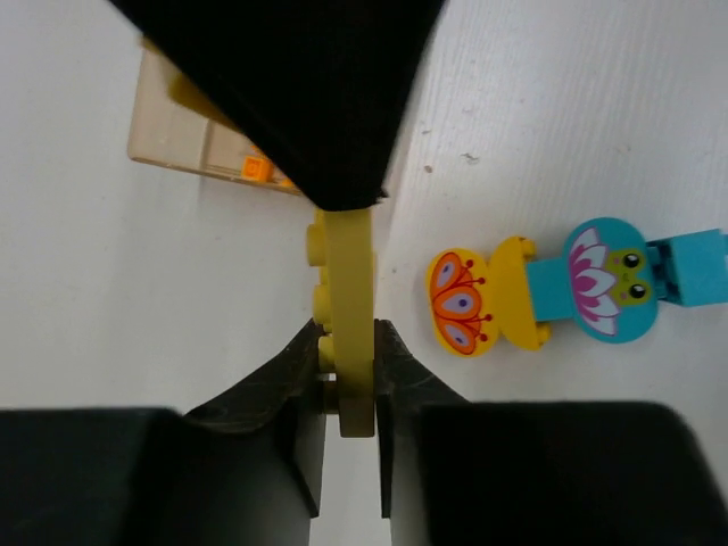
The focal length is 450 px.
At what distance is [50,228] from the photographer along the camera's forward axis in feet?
1.380

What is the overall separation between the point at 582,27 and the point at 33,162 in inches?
18.94

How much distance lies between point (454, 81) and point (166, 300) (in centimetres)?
28.2

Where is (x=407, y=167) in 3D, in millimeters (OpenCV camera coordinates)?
(27, -75, 298)

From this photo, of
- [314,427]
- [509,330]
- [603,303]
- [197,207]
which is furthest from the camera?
[197,207]

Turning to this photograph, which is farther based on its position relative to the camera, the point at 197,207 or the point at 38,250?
the point at 38,250

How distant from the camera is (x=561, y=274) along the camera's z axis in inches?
9.08

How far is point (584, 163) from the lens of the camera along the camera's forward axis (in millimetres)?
260

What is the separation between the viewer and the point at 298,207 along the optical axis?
327mm

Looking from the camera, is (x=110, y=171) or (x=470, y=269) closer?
(x=470, y=269)

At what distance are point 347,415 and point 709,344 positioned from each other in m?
0.226

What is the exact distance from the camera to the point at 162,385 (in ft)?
1.237

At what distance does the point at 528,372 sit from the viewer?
274 millimetres

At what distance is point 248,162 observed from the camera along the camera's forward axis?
327mm

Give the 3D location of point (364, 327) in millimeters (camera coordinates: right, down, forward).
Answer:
(-1, 11, 107)

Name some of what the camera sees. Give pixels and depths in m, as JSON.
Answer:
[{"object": "thin pale yellow lego plate", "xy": [348, 290], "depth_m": 0.103}]

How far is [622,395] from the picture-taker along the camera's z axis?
256 millimetres

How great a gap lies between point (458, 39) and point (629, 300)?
0.191 metres
